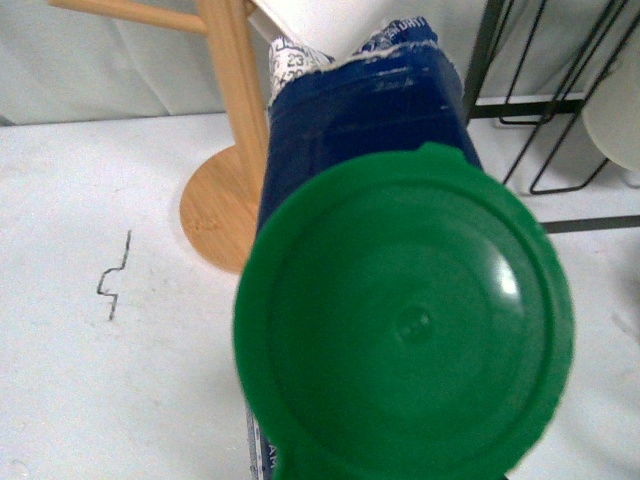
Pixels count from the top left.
Which of pixel x=486, y=348 and pixel x=187, y=440 is at the greater distance from the camera?
pixel x=187, y=440
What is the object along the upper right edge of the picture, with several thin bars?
It is a black wire rack.
For pixel x=494, y=57 and pixel x=87, y=152, whose distance to the camera is larger?
pixel x=87, y=152
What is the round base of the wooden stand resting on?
The round wooden base is resting on a white surface.
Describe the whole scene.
A round green lid fills much of the foreground, with a dark blue package behind it. A wooden stand with a round base and a black wire rack are on a white surface, and part of a white rounded object shows at the right edge. Pale fabric hangs in the background.
Which one is closer up, the green cap @ x=405, y=320 or pixel x=509, y=150?
green cap @ x=405, y=320
For the log: distance between pixel x=494, y=57 and the green cap @ x=405, y=320? In inches, please.
12.0
